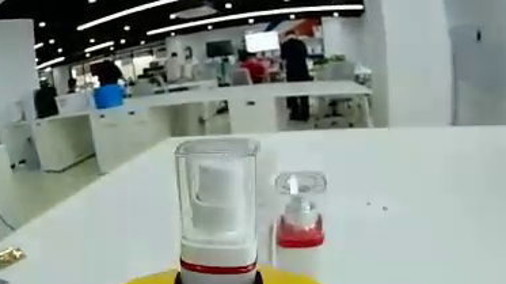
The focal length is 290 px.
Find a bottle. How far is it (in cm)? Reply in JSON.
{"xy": [216, 169], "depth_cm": 8.8}
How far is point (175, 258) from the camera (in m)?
0.387
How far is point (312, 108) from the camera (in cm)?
445.6
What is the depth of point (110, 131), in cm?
286.5
